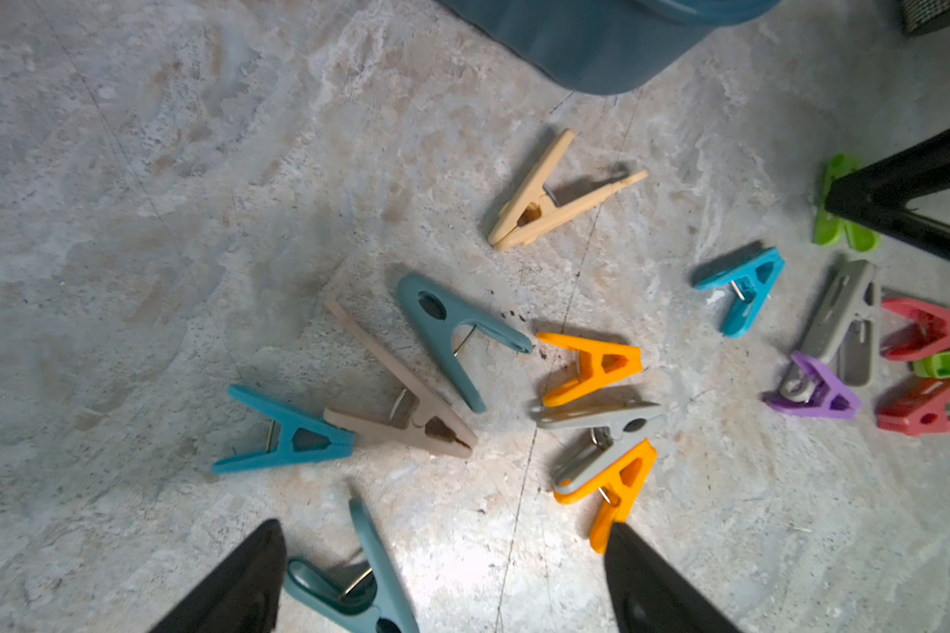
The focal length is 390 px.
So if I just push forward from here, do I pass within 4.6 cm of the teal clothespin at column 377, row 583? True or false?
false

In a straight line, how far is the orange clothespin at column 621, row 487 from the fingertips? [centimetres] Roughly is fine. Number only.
10

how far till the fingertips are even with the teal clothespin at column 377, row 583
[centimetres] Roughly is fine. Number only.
2

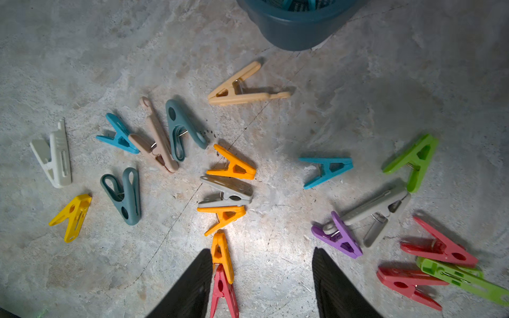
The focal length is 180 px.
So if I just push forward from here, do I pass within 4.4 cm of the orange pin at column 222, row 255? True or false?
false

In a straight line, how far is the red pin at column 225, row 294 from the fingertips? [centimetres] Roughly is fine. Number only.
12

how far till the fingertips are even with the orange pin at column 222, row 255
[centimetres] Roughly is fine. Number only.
6

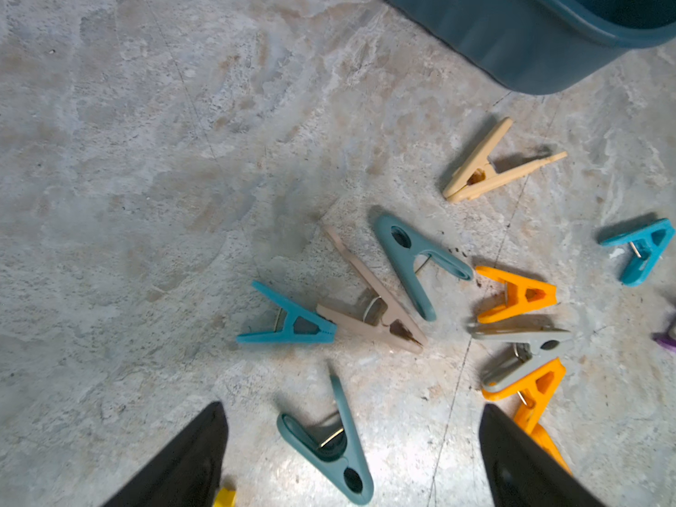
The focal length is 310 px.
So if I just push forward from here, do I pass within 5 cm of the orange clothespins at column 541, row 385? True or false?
false

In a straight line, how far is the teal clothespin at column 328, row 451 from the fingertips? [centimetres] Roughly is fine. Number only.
8

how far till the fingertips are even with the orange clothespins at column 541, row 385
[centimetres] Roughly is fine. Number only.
6

